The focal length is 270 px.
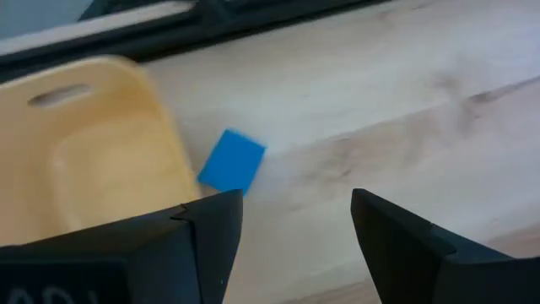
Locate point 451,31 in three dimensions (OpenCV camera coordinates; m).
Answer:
(0.147, -0.101, 0.222)

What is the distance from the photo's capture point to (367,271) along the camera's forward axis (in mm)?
189

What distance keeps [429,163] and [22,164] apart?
27.4cm

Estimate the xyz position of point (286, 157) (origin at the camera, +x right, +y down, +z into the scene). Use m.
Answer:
(0.010, 0.002, 0.200)

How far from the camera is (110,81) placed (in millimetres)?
157

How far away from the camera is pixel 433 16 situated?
0.223 metres

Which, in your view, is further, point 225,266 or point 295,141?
point 295,141

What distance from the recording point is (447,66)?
21.7 centimetres

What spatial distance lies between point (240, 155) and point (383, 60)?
0.136m

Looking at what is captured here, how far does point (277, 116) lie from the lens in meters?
0.205

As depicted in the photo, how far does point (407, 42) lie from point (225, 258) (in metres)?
0.220

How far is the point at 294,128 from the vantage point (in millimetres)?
204

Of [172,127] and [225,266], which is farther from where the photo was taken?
[172,127]

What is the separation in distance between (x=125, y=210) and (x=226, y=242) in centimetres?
13.6

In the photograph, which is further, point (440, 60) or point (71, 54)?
point (440, 60)

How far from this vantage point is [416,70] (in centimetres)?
21.5

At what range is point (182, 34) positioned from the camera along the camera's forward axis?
7.67 inches
